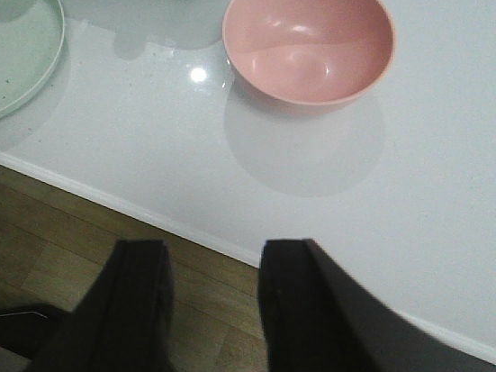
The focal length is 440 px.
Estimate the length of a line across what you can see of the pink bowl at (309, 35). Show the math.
Actual size ≈ 13.5 cm
Opposite edges: (223, 18), (391, 54)
Apparent size = √((391 - 223)² + (54 - 18)²) = 172 px
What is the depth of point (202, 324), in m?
1.061
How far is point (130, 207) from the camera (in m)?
0.351
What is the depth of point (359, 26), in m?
0.383
